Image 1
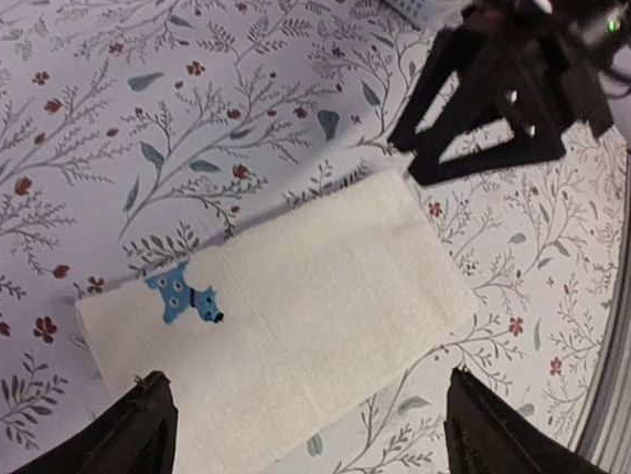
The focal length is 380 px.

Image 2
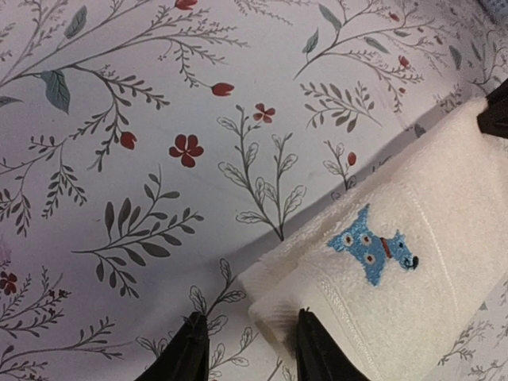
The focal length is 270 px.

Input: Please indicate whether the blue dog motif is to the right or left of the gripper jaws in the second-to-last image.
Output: left
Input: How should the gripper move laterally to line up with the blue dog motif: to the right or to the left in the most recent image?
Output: right
